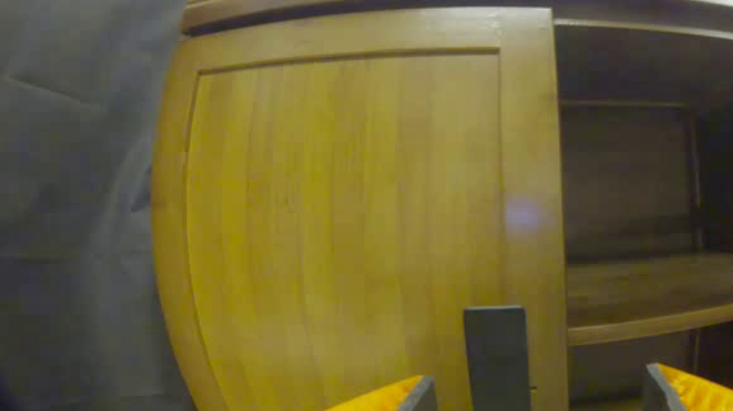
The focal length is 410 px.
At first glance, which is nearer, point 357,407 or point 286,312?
point 357,407

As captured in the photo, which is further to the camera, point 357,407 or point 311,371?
point 311,371

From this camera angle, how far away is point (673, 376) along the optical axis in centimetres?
10.0

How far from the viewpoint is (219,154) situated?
19.3 cm

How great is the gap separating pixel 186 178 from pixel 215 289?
6.3 cm

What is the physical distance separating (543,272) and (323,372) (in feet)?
0.382

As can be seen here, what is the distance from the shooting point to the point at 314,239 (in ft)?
0.590

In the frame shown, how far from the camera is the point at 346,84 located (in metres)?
0.174

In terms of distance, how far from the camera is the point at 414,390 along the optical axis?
13.5 cm

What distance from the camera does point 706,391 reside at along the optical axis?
0.270 ft

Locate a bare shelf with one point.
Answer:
(704, 292)

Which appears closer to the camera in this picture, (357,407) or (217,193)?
(357,407)

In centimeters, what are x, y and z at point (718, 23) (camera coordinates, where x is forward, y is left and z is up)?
(12.1, -16.0, 10.2)

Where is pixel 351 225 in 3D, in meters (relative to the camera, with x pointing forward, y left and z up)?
(0.175, 0.007, -0.009)

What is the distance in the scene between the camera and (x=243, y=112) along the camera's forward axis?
0.621 feet

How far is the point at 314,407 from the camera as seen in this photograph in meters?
0.186

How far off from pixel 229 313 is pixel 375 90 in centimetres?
14.2
